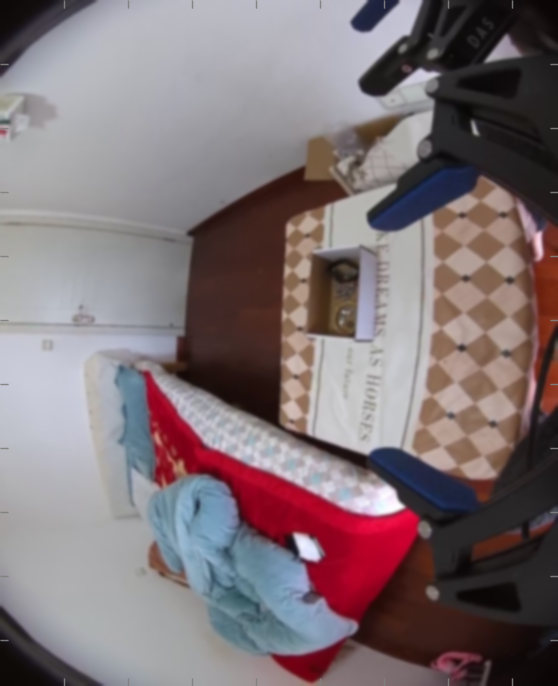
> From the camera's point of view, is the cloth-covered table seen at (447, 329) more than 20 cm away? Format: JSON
{"answer": true}
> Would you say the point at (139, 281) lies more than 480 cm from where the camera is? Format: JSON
{"answer": false}
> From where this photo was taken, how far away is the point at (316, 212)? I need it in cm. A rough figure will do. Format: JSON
{"answer_cm": 62}
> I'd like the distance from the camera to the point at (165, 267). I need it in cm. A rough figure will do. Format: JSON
{"answer_cm": 209}
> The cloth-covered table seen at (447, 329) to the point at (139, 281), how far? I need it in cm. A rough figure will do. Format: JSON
{"answer_cm": 224}
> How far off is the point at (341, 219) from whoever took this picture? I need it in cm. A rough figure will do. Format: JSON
{"answer_cm": 56}
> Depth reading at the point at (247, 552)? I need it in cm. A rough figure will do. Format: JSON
{"answer_cm": 60}
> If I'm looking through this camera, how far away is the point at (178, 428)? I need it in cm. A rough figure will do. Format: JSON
{"answer_cm": 116}
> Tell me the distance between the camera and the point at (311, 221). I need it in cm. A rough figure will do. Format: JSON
{"answer_cm": 63}
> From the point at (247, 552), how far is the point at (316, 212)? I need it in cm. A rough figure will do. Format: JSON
{"answer_cm": 99}
